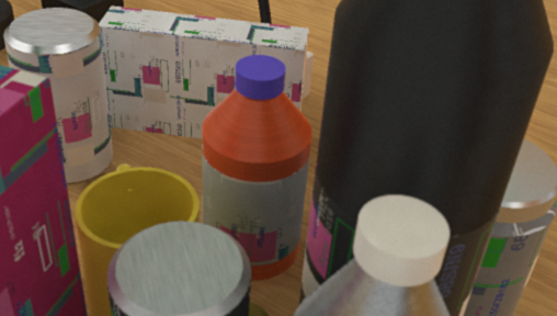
Query: Compare the bottle at (257,166) with the box at (185,66): which one is closer to the camera? Reply in plain English.
Result: Looks like the bottle.
Query: depth of the can at (185,305)
No need to be exact. Reply in plain English.
Result: Approximately 0.30m.
Query: What's nearer the camera in this picture, pixel (361,74) or pixel (173,249)? Reply in plain English.
Result: The nearer one is pixel (361,74).
